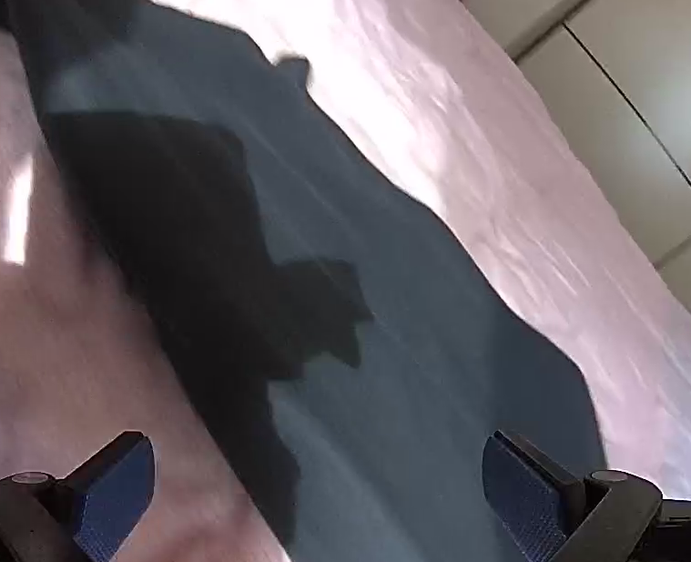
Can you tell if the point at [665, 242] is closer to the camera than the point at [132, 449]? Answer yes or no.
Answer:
no
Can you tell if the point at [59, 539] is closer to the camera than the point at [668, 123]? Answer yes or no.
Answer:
yes
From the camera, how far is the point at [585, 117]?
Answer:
about 7.1 ft
